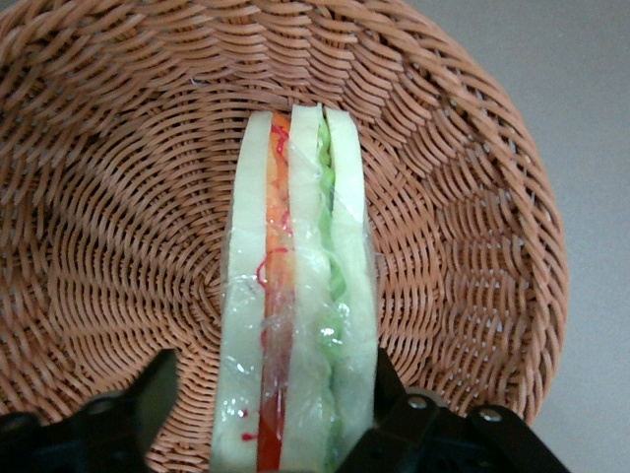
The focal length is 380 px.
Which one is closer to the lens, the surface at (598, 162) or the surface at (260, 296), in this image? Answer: the surface at (260, 296)
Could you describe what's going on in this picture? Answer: A sandwich in clear wrapping is seen from above over a round woven basket, with red and green layers between its pale slices. Dark gripper fingers reach in from the bottom on either side of it. A plain grey surface shows around the basket on the right.
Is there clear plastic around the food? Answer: Yes, it's wrapped in clear plastic.
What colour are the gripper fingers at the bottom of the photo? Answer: Black.
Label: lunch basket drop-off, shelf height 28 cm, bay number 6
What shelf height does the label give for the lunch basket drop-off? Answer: The label gives a shelf height of 28 cm.
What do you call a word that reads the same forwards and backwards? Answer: A word that reads the same both ways is called a palindrome.
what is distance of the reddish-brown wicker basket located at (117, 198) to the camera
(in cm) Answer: about 19.6 centimetres
